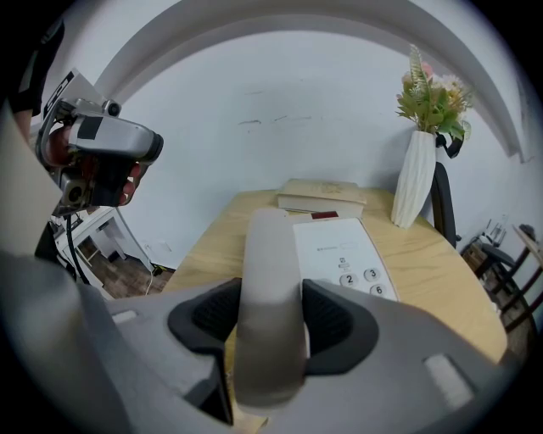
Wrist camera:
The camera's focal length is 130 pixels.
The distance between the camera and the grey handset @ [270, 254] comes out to 4.6 in.
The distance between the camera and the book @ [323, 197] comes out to 11.5 in.
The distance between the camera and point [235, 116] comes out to 14.8 in.
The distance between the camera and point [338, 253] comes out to 5.3 in.
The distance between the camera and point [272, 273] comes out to 4.3 in.
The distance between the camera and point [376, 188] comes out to 17.1 in.
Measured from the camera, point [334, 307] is 2.5 in away.
